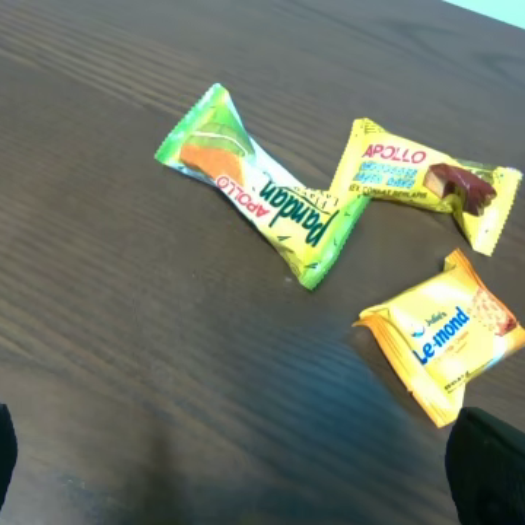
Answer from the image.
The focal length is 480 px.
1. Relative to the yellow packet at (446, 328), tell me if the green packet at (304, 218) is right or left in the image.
Left
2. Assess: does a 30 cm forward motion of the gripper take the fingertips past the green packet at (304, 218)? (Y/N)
Y
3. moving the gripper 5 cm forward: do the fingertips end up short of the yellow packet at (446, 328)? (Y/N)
Y
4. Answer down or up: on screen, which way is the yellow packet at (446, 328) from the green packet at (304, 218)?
Down
